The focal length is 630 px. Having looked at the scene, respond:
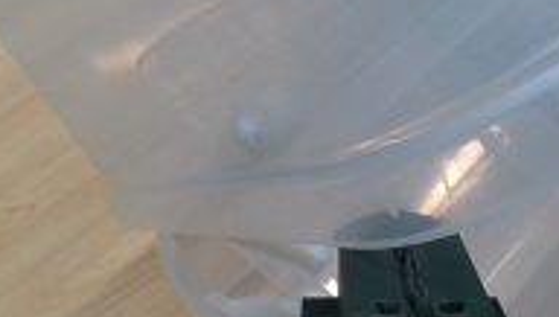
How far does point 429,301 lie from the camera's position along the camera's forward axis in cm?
8.1

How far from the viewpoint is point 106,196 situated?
346mm

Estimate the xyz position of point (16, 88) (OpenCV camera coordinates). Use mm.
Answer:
(-154, -40, 389)

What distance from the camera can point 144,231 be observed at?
33.4cm

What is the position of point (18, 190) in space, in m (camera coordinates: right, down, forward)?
(-0.138, 0.018, 0.348)

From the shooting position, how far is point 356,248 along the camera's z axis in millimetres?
106

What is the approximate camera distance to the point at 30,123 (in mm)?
374

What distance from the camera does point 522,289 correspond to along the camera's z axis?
31.8 cm

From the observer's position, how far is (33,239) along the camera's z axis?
0.331 m

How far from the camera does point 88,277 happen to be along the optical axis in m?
0.319

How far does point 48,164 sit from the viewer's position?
35.8 centimetres
